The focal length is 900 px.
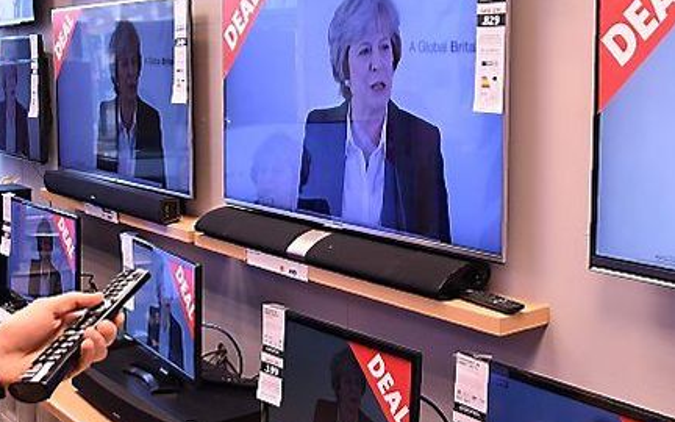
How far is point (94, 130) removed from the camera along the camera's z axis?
3422 millimetres

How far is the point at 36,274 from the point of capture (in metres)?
3.52

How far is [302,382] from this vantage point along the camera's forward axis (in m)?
2.17

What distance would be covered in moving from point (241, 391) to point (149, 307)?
401 mm

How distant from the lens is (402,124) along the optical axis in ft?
6.76

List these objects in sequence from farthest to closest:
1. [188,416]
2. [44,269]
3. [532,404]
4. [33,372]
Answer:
1. [44,269]
2. [188,416]
3. [532,404]
4. [33,372]

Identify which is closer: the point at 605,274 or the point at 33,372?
the point at 33,372

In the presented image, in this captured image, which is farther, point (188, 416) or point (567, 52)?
point (188, 416)

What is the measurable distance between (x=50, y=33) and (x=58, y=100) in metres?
0.38

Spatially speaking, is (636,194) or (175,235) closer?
(636,194)

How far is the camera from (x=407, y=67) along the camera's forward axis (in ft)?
6.66

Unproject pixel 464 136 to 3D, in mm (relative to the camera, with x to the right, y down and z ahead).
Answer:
(274, -160, 1918)

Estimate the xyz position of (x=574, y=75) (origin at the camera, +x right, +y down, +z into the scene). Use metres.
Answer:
(0.48, -0.27, 1.80)

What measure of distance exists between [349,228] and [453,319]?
43 centimetres

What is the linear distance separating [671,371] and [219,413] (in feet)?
4.06

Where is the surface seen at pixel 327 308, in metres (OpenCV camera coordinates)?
(-0.02, 0.27, 2.56)

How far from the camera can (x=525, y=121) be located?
6.24ft

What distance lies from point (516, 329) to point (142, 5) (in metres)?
1.81

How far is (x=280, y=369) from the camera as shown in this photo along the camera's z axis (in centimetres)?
222

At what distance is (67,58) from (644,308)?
2.61 metres

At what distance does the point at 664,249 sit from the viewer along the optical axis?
5.17ft

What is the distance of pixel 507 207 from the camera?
1.90 metres

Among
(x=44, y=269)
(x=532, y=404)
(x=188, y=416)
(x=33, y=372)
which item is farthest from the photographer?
(x=44, y=269)
